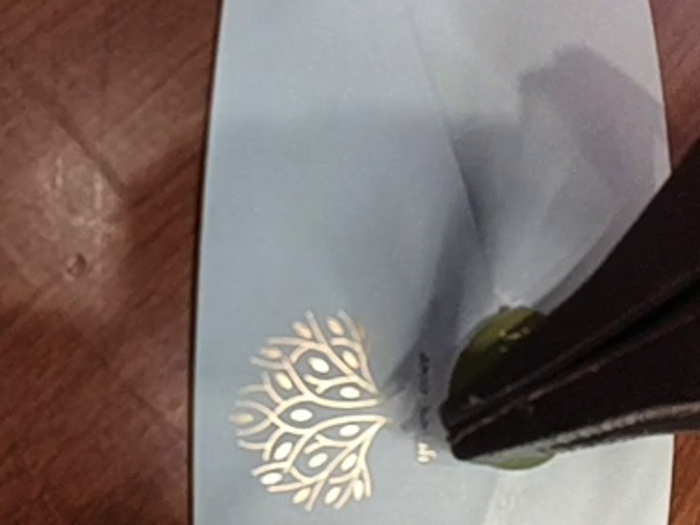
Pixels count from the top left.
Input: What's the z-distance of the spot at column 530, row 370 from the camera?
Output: ~84 millimeters.
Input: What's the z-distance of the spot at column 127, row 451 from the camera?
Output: ~84 millimeters.
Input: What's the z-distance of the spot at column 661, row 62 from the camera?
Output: ~148 millimeters.
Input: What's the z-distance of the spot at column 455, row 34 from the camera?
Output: ~117 millimeters.
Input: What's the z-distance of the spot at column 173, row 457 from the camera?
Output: ~87 millimeters.
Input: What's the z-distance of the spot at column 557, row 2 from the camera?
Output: ~132 millimeters.
